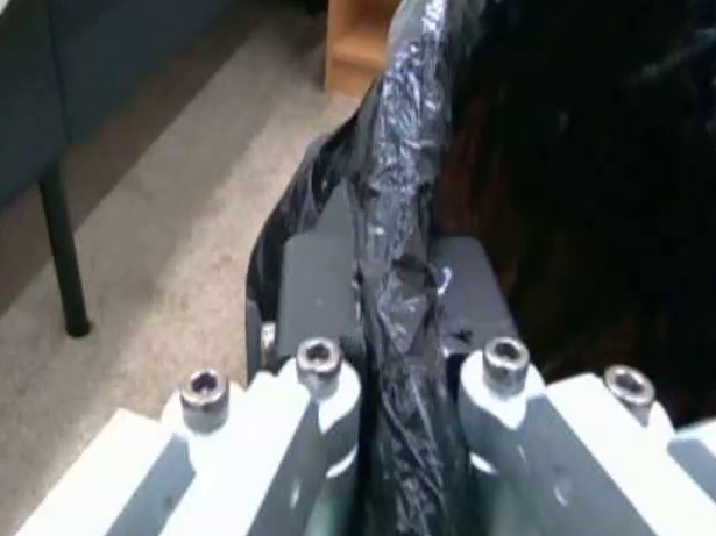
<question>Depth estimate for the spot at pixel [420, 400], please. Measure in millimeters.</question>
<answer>about 98 millimeters</answer>
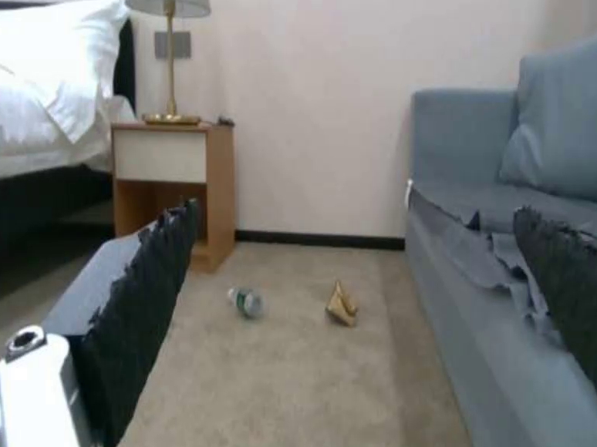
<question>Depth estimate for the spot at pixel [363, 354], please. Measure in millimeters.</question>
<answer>about 1046 millimeters</answer>
